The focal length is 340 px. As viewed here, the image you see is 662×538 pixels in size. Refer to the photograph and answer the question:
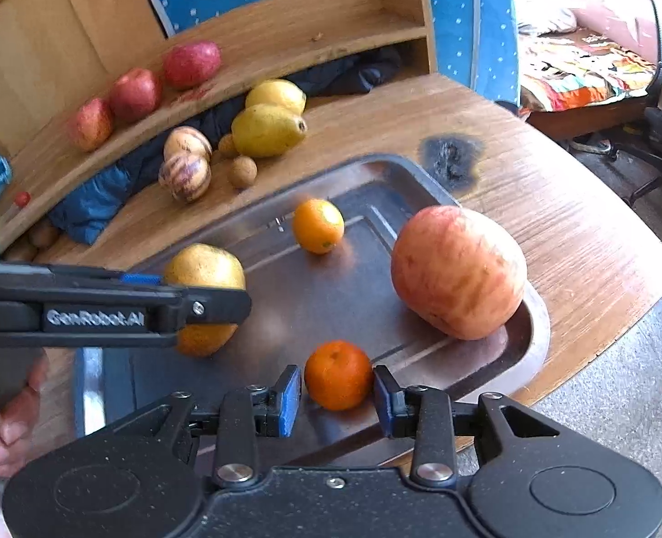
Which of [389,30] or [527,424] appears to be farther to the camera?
[389,30]

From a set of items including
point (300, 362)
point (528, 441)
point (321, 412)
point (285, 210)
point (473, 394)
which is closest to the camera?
point (528, 441)

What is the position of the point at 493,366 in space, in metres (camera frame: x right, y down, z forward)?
(0.079, 0.046, 0.146)

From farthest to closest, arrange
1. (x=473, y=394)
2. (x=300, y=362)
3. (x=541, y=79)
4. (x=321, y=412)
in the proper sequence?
(x=541, y=79)
(x=300, y=362)
(x=321, y=412)
(x=473, y=394)

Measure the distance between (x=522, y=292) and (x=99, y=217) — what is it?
0.399 meters

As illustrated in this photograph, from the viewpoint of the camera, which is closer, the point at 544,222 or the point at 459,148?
the point at 544,222

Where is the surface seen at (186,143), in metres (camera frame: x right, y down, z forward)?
(-0.144, -0.127, 0.302)

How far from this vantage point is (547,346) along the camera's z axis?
136mm

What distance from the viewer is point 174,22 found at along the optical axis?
31.1cm

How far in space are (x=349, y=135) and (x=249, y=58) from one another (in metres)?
0.184

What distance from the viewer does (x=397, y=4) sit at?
13.13 inches

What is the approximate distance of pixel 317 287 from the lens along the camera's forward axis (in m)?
0.208

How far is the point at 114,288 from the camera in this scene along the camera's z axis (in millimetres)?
90

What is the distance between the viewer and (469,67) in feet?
1.454

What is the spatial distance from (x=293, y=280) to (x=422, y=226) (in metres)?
0.100

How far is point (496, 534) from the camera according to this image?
3.5 cm

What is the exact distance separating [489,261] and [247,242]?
175 mm

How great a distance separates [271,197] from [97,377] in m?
0.191

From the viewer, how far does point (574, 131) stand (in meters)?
1.031

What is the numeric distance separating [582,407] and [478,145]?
80.1cm

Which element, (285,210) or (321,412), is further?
(285,210)

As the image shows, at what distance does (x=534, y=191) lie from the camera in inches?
8.38

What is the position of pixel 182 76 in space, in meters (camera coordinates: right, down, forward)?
(-0.167, -0.220, 0.312)
